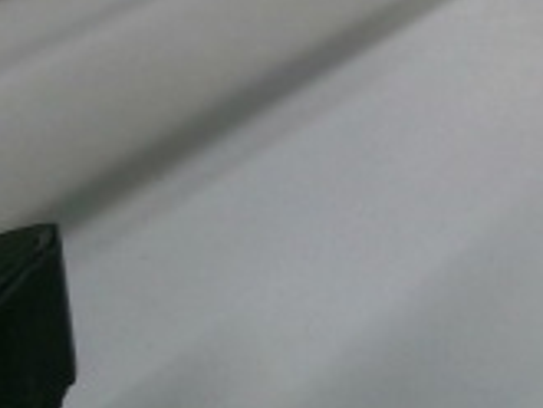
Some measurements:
1. Let me know the depth of the surface at (258, 324). A rough figure will do.
13 centimeters
2. Let me know the depth of the surface at (179, 185). A rough figure will do.
15 centimeters
3. Let me know the depth of the surface at (317, 340). A rough figure will do.
13 centimeters
4. Let me know the depth of the surface at (301, 149). A rough figure will do.
16 centimeters
5. Let me know the depth of the surface at (261, 218). A rough figure will do.
15 centimeters
6. Let me know the depth of the surface at (416, 176). A rough figure will do.
16 centimeters
7. Tell me the distance from the viewpoint to the surface at (172, 159). A rough figure will do.
16 centimeters
